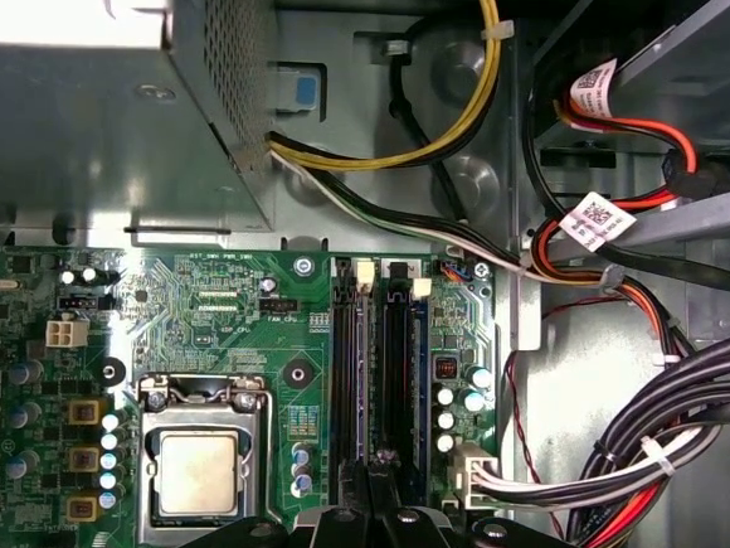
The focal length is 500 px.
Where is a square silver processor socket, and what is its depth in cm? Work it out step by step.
Pixel: (199, 461)
Edges: (196, 432), (198, 516)
Size in the image = √((198 - 196)² + (516 - 432)²) = 84 px
Actual size ≈ 3.3 cm
Distance from the camera = focal length × actual size / size in the image = 500 × 3.3 / 84 = 19.6 cm
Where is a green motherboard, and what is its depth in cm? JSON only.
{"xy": [92, 367], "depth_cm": 19.9}
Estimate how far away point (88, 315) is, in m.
0.200
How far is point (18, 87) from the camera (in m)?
0.074
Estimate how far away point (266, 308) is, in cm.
20.1
